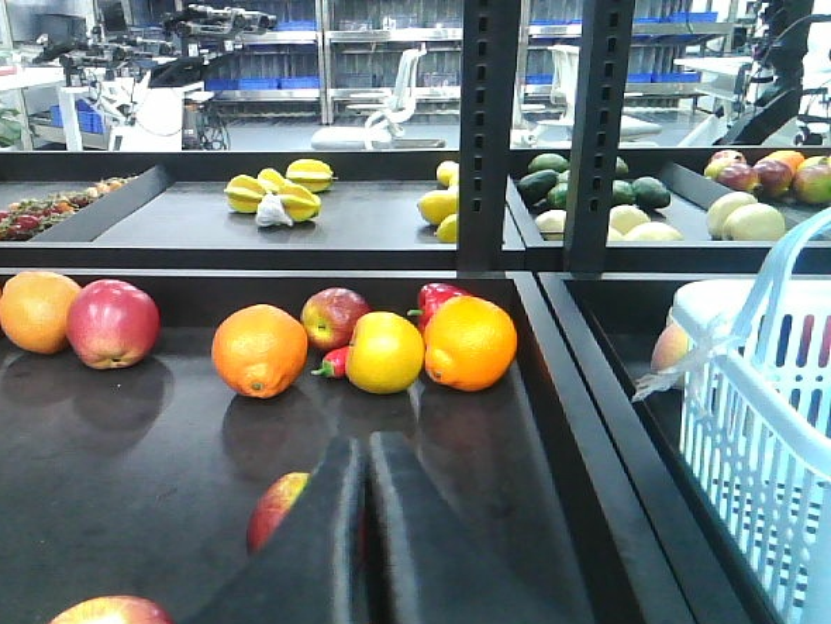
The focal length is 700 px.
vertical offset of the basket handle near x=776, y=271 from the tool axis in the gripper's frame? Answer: Down 0.058 m
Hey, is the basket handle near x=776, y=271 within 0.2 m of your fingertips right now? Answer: No
